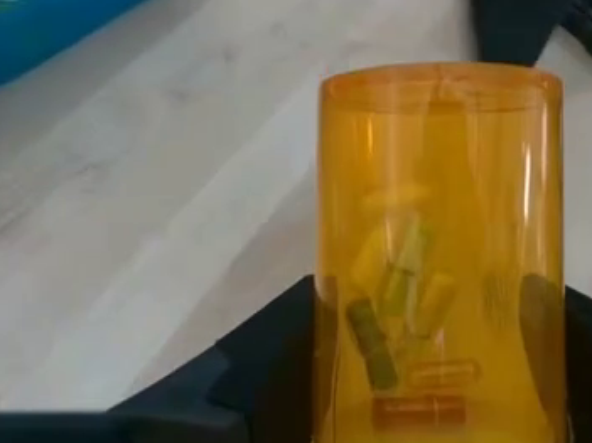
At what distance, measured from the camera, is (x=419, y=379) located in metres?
0.074

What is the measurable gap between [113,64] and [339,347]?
1.178 ft

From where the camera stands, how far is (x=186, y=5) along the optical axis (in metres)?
0.419

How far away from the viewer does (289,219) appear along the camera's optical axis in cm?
37.8

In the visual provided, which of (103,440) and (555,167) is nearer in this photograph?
(103,440)

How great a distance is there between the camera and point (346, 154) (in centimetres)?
8.3

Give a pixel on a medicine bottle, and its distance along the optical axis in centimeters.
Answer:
[439,278], 7.5 centimeters

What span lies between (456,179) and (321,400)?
0.129ft

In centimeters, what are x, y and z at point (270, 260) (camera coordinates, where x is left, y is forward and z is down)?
(1.5, 36.6, 2.5)

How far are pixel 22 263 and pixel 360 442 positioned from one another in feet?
1.008

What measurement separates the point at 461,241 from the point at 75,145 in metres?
0.337

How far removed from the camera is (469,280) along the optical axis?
0.246 feet

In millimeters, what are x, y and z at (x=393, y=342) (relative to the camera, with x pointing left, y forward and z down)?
(-14, 76, 17)

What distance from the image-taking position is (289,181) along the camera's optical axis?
0.388 meters

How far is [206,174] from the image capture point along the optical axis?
377mm

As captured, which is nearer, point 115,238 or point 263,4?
point 115,238

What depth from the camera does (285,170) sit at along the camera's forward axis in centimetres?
39.0

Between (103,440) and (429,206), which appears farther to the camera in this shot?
(429,206)
